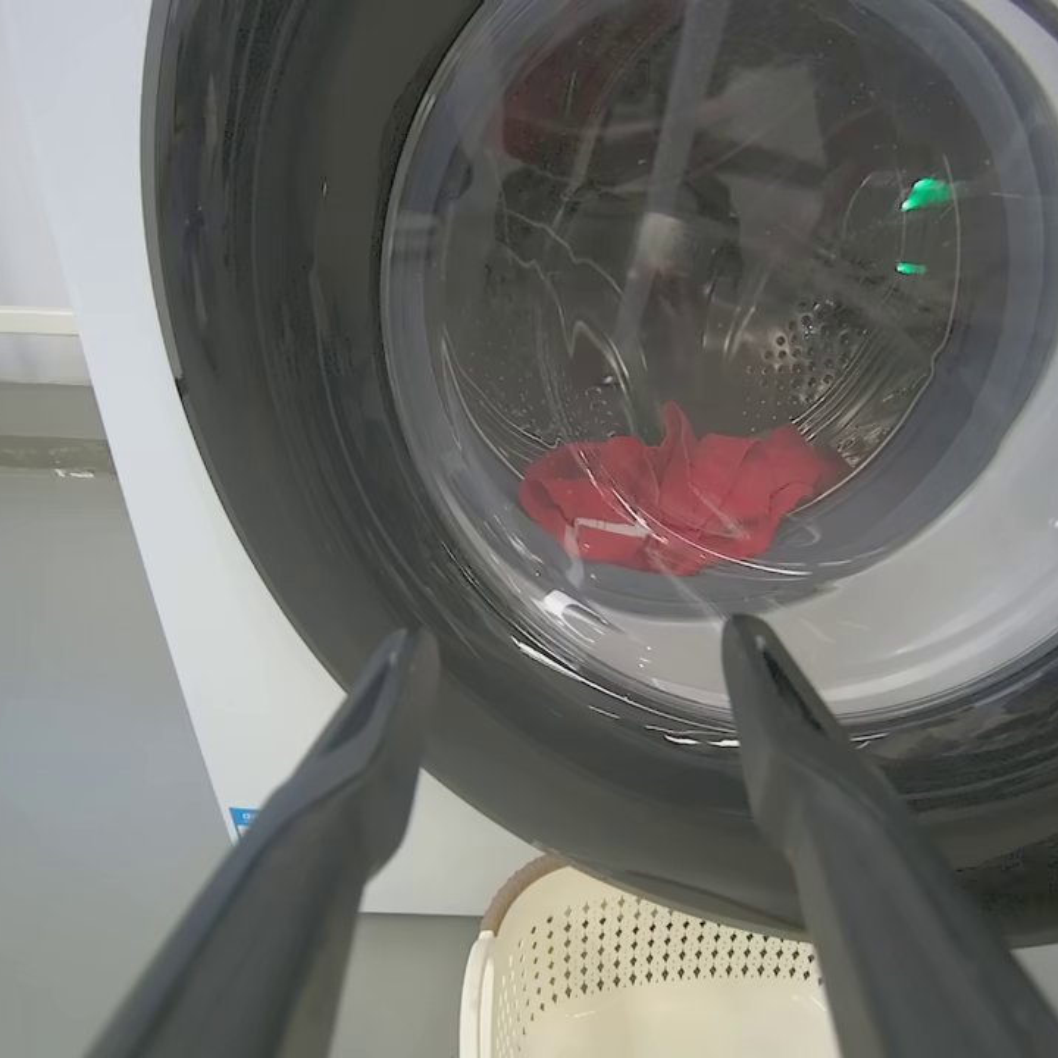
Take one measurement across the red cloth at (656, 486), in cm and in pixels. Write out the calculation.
Physical size: about 14.3 cm
Edges: (534, 464), (788, 511)
Size in the image = sqrt((788 - 534)^2 + (511 - 464)^2) = 258 px
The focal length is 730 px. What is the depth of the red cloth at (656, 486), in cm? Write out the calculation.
Depth = focal length * physical size / size in the image = 730 * 14.3 / 258 = 40.5 cm
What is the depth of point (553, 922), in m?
0.43
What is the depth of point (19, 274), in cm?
91.2
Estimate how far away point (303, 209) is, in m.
0.27
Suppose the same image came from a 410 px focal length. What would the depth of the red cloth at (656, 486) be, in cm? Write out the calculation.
Depth = focal length * physical size / size in the image = 410 * 14.3 / 258 = 22.7 cm
